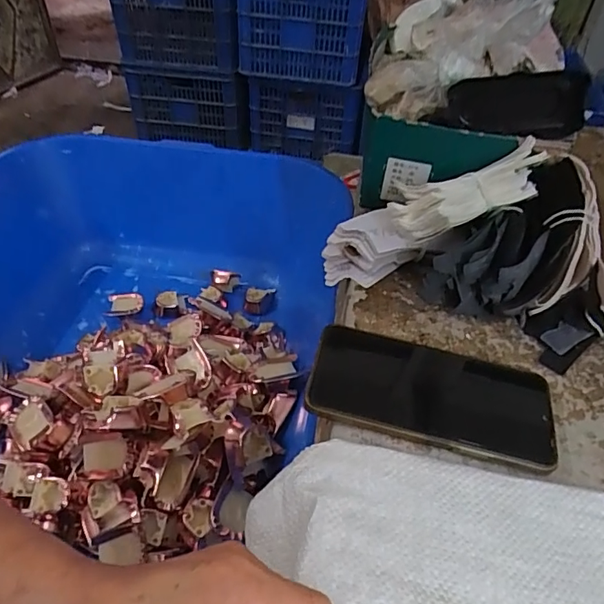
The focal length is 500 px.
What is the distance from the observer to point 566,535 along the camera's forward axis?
0.934 feet

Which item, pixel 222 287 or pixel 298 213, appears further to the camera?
pixel 298 213

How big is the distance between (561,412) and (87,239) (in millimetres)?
702

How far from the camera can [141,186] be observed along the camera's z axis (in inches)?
31.68

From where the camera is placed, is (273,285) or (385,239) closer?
(385,239)

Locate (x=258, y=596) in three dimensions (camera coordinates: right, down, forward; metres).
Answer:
(-0.018, 0.121, 0.203)

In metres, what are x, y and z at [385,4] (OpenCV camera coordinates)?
(0.347, -1.242, 2.099)

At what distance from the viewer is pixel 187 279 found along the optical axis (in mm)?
774

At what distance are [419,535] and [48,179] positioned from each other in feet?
2.381

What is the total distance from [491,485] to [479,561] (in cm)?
4.6

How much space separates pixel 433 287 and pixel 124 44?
166.8 centimetres

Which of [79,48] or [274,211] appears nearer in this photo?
[274,211]

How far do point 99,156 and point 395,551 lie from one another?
0.705 metres

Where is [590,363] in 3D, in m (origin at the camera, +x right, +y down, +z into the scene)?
(0.222, 0.047, 0.385)

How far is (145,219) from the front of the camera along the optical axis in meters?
0.858

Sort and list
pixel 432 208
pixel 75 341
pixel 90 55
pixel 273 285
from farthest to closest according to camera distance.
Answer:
1. pixel 90 55
2. pixel 273 285
3. pixel 75 341
4. pixel 432 208

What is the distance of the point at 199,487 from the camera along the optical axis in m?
0.435

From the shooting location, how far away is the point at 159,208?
33.03 inches

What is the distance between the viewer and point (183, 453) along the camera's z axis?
0.416 meters

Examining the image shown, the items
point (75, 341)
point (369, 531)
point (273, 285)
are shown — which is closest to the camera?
point (369, 531)

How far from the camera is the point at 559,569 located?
272 millimetres

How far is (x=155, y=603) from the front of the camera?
20.2cm

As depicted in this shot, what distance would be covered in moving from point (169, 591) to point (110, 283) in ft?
2.061
